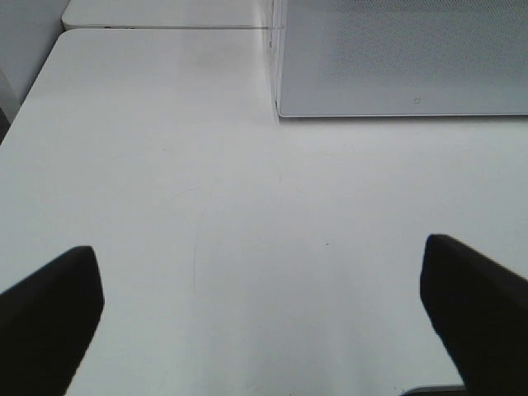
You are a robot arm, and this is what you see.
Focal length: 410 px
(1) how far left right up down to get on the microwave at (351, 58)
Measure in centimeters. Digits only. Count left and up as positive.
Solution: [-10.6, 3.7]
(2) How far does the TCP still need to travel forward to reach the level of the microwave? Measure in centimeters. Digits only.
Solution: 38.2
